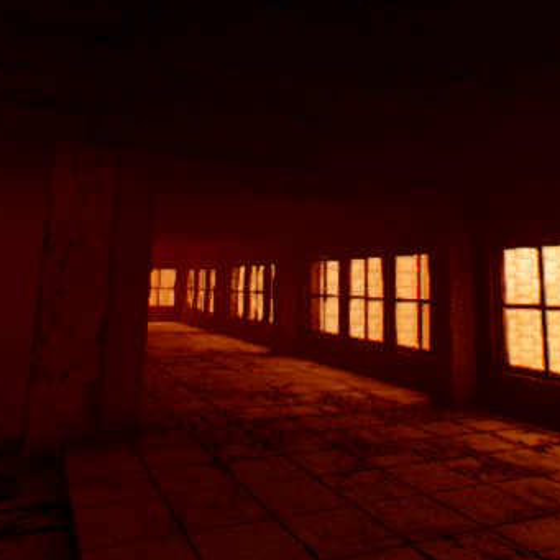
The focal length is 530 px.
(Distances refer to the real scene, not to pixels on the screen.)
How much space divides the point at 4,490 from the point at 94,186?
251cm

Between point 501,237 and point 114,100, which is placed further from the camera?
point 501,237

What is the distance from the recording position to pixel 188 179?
525 cm

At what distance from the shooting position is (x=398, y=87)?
3.23 meters

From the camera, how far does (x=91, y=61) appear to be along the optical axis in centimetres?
294

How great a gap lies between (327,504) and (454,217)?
13.9ft

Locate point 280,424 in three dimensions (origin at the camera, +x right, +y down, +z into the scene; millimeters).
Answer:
(1, 1403, 5617)

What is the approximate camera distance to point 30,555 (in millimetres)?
3081

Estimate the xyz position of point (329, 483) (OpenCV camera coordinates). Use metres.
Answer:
(0.35, 1.40, 4.02)

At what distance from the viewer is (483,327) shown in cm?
676

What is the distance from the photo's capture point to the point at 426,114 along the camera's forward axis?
147 inches

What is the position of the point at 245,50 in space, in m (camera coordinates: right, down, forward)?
(-0.19, -1.27, 2.73)

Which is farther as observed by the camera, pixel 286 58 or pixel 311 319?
pixel 311 319

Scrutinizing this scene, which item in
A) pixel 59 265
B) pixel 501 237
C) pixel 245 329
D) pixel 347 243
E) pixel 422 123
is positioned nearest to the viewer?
pixel 422 123

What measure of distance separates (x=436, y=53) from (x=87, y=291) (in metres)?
3.64

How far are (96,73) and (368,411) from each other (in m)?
4.73

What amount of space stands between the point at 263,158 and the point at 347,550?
3.46m

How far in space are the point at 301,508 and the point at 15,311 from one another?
7.28 meters

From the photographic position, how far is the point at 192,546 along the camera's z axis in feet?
10.0

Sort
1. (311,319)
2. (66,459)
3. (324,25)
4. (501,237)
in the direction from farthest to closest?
1. (311,319)
2. (501,237)
3. (66,459)
4. (324,25)

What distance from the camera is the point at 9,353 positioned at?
9116mm

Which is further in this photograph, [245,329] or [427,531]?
[245,329]

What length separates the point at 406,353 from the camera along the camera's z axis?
816 cm
